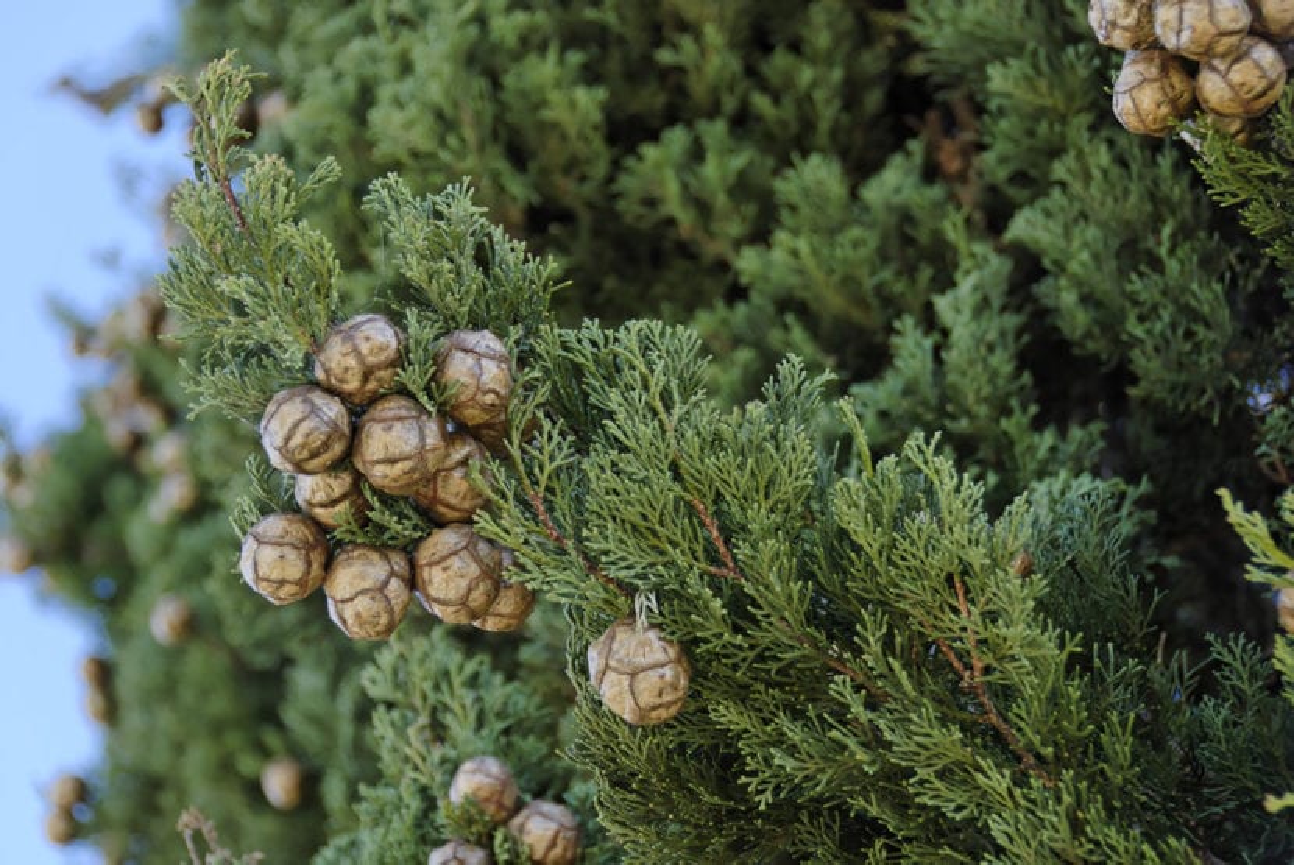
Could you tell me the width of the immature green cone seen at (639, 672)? 1.0 inches
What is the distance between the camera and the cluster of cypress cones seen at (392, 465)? 22.5 inches
